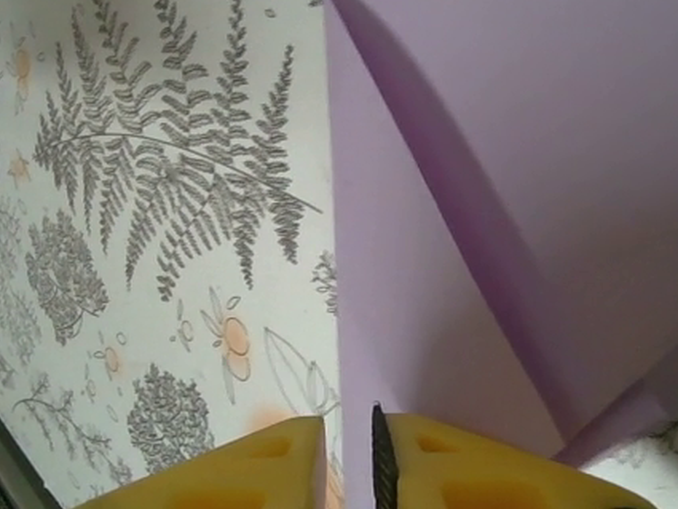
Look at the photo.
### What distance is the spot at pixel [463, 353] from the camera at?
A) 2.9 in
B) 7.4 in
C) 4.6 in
C

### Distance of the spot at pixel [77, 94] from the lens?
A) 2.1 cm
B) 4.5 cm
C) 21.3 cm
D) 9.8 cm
C

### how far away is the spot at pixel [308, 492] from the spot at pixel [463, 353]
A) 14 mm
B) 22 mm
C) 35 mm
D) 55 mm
D

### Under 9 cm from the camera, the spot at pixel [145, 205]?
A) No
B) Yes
A

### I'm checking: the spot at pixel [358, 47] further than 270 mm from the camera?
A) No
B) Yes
A

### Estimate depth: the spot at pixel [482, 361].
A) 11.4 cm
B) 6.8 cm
A

